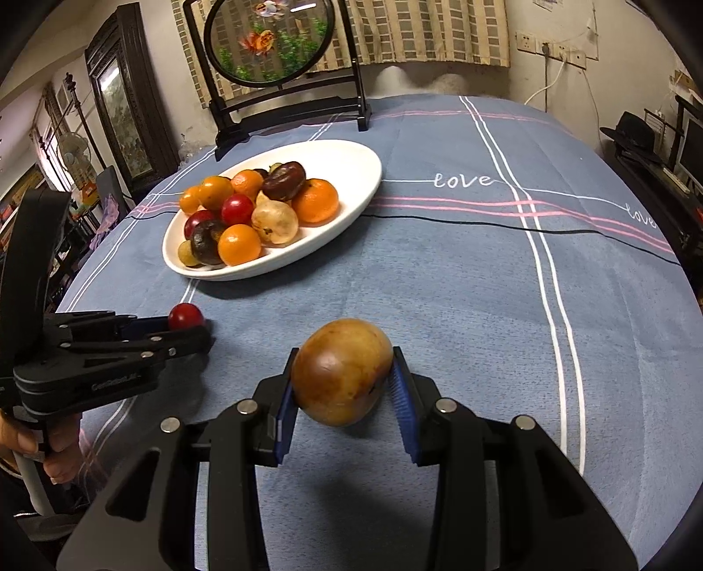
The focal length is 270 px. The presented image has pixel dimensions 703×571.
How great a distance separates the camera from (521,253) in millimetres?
180

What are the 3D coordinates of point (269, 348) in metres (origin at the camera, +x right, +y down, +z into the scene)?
(-0.053, 0.042, 0.174)

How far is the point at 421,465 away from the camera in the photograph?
0.07 metres

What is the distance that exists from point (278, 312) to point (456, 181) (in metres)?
0.22

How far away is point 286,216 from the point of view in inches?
8.38

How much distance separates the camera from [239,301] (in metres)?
0.21

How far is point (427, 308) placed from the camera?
17.0 centimetres

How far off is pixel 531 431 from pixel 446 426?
0.03 metres

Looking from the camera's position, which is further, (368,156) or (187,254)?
(368,156)

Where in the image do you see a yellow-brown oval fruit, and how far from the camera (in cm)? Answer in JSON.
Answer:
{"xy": [342, 371], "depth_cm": 9.3}

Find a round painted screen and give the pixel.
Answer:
[269,39]

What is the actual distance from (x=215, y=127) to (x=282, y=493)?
166.8 centimetres

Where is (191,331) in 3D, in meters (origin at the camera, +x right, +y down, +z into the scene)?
(-0.109, 0.031, 0.164)

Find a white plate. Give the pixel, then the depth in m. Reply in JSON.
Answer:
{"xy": [352, 185], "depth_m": 0.275}

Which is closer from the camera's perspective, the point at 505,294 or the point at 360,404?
the point at 360,404

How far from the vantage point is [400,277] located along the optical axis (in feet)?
0.63

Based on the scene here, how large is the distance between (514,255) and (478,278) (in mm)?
42

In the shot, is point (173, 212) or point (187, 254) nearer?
point (187, 254)

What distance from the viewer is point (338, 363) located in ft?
0.31

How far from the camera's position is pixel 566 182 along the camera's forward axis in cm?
22.5

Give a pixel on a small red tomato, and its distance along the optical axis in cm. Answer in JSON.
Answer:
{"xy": [185, 316], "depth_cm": 17.0}
